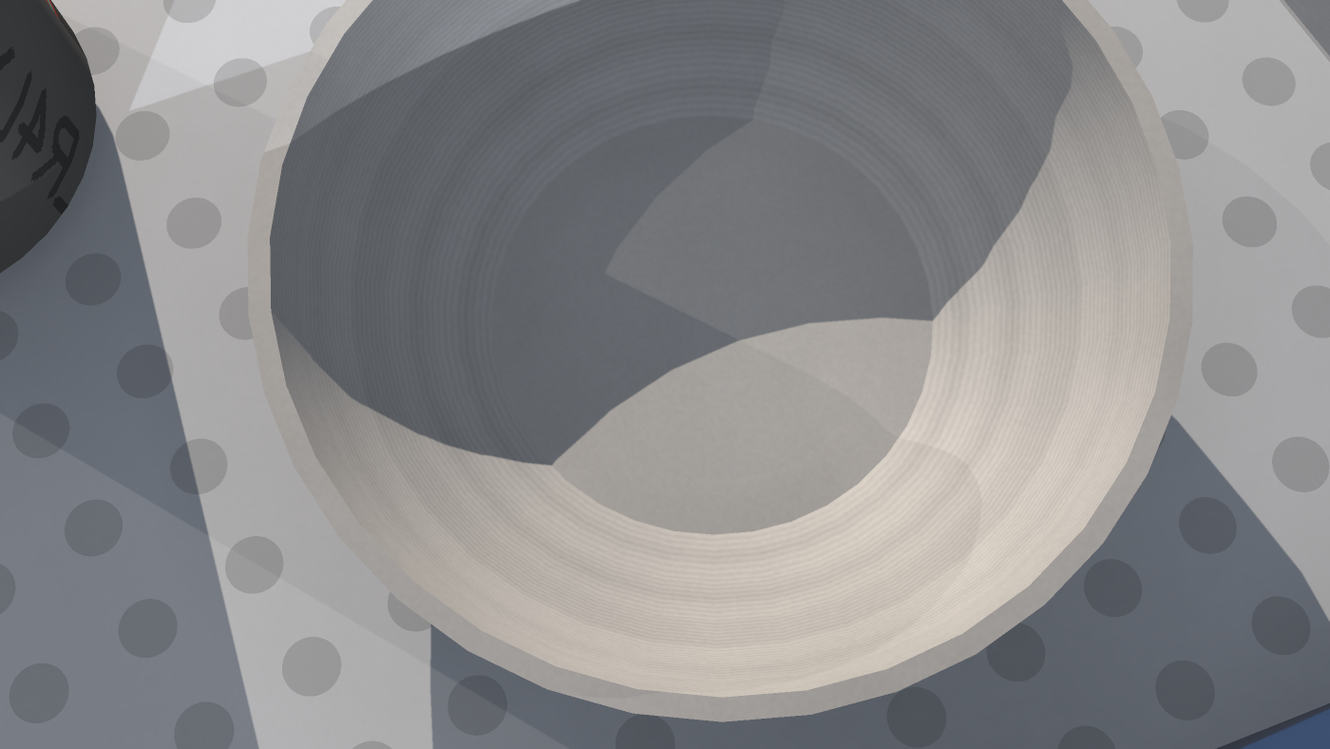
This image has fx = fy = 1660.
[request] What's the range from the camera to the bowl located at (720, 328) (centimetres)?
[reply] 25.4
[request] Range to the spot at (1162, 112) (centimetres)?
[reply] 26.9
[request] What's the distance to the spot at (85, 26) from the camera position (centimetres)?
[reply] 27.3
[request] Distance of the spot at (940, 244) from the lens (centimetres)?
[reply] 25.6
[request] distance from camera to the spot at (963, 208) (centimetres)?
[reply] 25.4
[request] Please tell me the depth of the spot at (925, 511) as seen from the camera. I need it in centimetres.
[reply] 23.9
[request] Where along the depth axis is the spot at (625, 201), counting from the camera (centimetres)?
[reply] 26.0
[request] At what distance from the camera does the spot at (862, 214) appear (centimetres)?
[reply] 26.0
